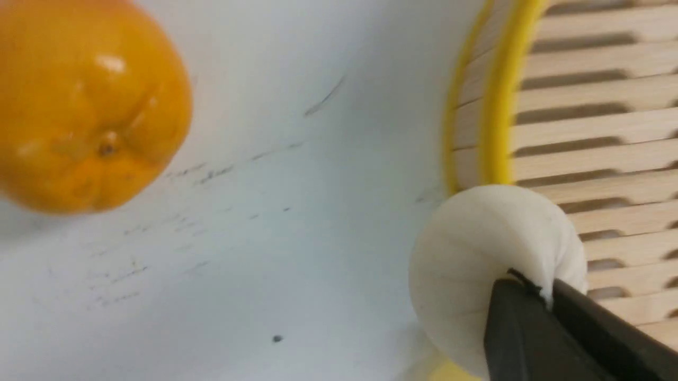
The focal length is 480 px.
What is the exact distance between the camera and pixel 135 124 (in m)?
0.168

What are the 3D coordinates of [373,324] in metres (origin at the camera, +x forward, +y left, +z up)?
(0.238, -0.016, -0.064)

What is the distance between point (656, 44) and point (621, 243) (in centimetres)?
8.6

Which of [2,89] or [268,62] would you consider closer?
[2,89]

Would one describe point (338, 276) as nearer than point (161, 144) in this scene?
No

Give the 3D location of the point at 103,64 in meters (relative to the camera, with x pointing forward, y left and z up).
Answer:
(0.153, 0.076, 0.042)

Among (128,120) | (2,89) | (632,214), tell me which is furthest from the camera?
(632,214)

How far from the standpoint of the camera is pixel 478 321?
121 millimetres

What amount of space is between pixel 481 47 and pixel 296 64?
80 millimetres

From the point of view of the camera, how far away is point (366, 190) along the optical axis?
22.8 centimetres

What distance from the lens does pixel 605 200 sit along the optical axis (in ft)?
0.696

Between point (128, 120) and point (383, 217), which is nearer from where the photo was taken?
point (128, 120)

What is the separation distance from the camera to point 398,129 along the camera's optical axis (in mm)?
225

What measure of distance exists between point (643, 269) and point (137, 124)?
221 mm

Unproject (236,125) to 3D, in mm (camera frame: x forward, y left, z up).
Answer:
(220, 48, 33)

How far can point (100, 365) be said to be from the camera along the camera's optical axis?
232 millimetres

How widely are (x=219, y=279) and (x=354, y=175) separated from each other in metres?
0.082

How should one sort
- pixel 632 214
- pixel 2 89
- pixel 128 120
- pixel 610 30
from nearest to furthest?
pixel 2 89
pixel 128 120
pixel 610 30
pixel 632 214

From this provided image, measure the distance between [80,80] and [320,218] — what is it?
0.380 feet

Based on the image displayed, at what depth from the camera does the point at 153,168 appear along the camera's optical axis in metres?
0.186

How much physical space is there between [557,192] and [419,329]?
0.093 metres

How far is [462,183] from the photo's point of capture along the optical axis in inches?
8.38

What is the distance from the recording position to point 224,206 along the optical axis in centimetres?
22.5
